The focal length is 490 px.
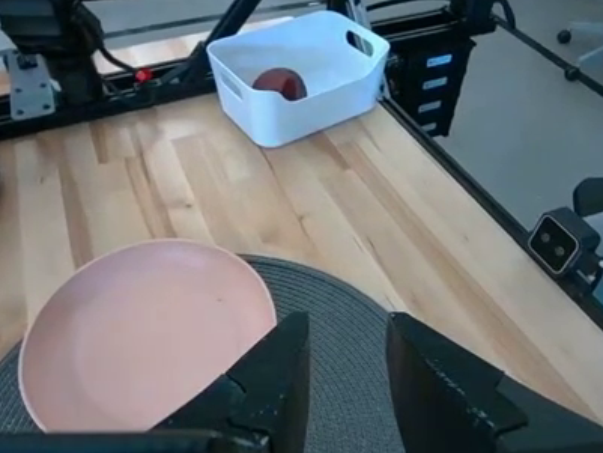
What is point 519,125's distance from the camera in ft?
7.053

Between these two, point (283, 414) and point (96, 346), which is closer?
point (283, 414)

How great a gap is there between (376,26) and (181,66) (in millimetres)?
323

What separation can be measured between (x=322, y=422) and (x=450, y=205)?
0.275 metres

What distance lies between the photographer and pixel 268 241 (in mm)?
484

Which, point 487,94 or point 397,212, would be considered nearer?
point 397,212

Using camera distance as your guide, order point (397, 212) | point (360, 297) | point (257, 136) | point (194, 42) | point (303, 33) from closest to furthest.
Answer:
point (360, 297), point (397, 212), point (257, 136), point (303, 33), point (194, 42)

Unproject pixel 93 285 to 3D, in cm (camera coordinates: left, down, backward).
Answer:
(18.3, 5.2, -42.7)

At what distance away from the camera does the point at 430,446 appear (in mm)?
77

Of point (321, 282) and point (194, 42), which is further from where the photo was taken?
point (194, 42)

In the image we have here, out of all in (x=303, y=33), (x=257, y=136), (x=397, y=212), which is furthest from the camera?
(x=303, y=33)

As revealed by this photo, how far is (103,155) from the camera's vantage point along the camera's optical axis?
58.0cm

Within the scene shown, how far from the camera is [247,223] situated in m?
0.502

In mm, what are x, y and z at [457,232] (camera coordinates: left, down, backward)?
(-158, 6, -493)

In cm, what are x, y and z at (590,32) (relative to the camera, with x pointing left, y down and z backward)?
(-158.6, -106.5, -268.7)

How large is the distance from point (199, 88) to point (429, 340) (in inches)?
25.17

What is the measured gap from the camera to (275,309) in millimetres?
425

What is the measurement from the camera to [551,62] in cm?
256.1

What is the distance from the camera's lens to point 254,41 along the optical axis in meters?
0.639

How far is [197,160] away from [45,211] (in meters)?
0.171

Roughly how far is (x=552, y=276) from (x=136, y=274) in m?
0.382

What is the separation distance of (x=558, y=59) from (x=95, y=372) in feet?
9.336

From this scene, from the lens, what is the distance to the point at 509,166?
195.4 cm
